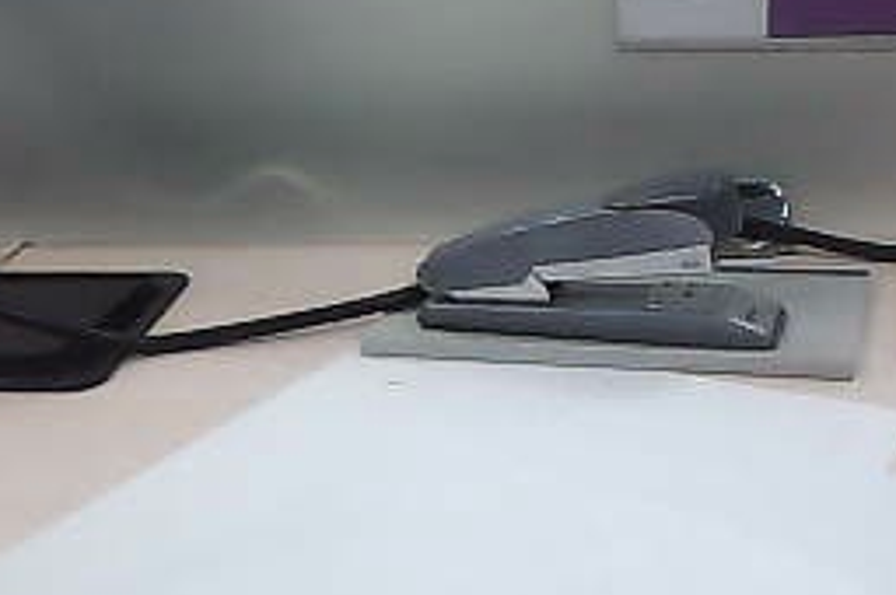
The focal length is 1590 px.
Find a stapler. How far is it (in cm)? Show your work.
Position in the image: (617, 271)
Opposite edges: (599, 341), (603, 201)
Apparent size = √((603 − 599)² + (341 − 201)²) = 140 px
Real size ≈ 5.0 cm
Depth = focal length × real size / apparent size = 1590 × 5.0 / 140 = 56.8 cm
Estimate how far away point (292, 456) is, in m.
0.513
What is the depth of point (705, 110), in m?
0.640
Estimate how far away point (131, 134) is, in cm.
68.7
